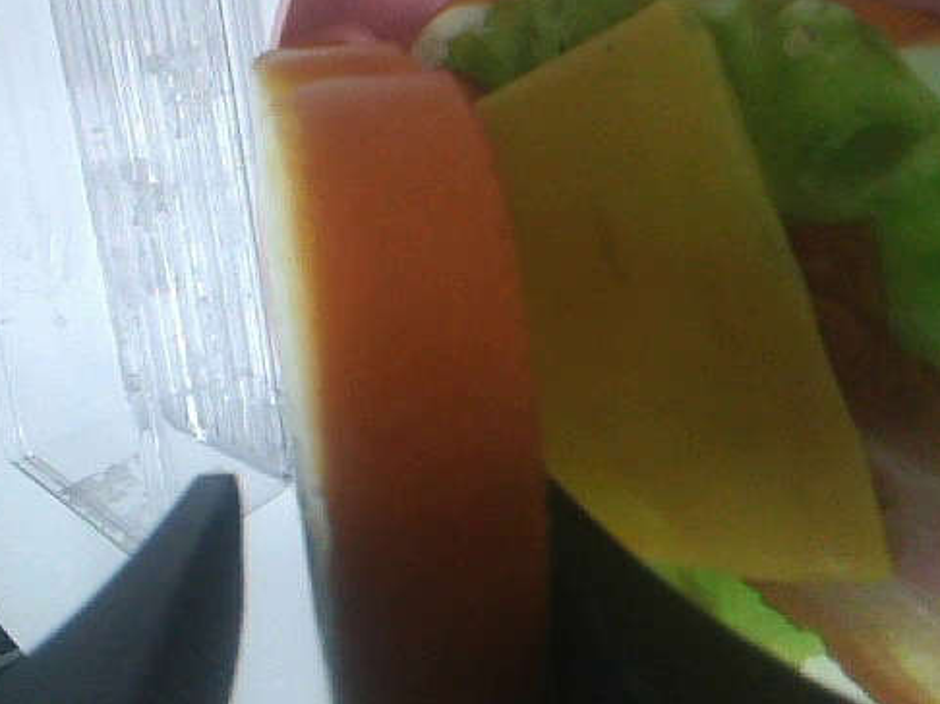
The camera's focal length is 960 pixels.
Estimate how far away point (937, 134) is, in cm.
11.3
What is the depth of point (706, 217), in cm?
13.0
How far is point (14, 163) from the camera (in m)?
0.388
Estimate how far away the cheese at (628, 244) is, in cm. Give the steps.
Real size ≈ 7.9 cm
Edge pixels: (561, 58), (749, 576)
Size in the image = √((749 - 561)² + (576 - 58)²) = 551 px
Distance = focal length · real size / size in the image = 960 · 7.9 / 551 = 13.8 cm
